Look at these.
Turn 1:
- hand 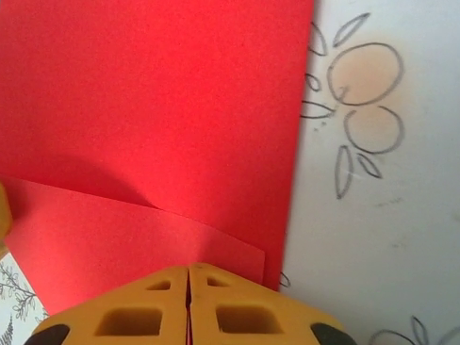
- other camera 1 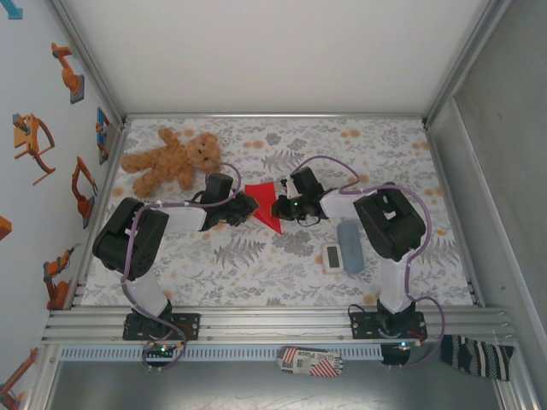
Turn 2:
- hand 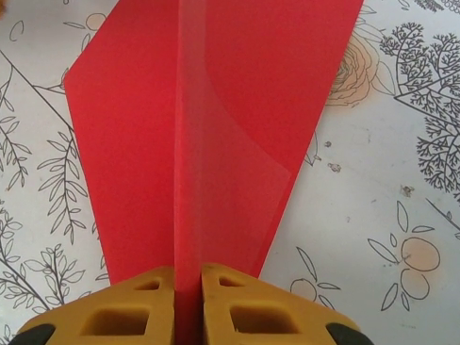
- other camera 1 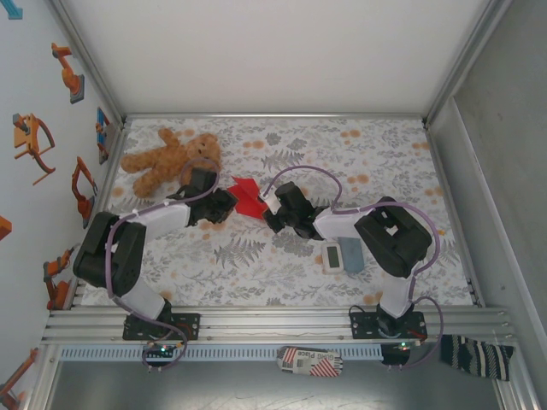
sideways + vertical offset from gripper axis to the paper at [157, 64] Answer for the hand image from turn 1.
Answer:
Go 0.8 centimetres to the left and 4.9 centimetres up.
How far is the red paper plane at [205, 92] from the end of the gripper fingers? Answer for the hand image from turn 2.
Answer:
6.7 centimetres.
